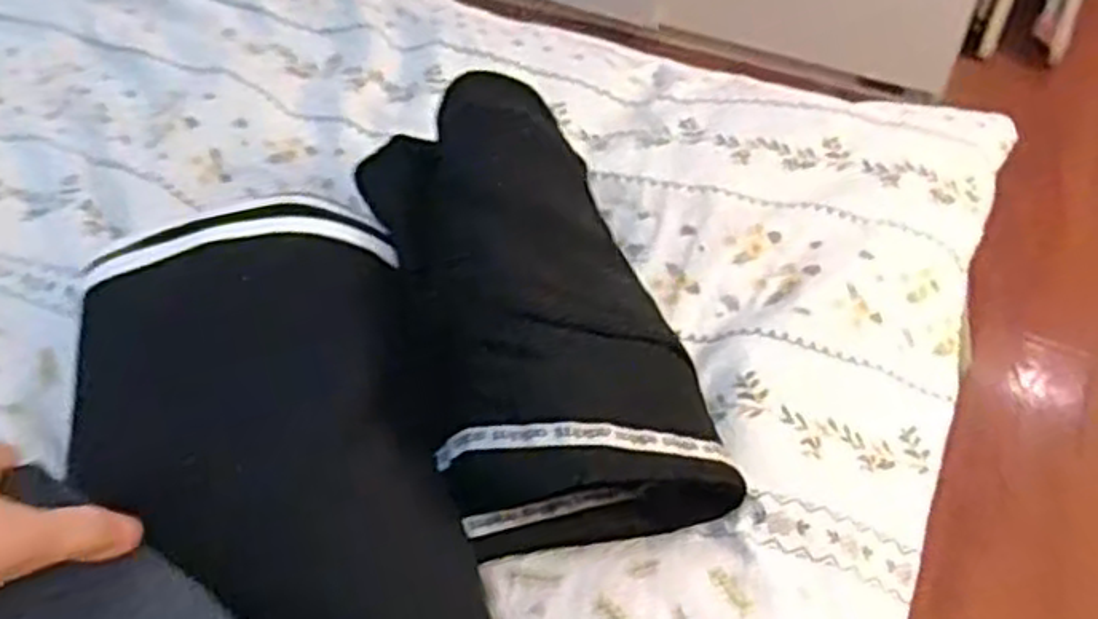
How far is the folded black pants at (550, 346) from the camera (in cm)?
50.3
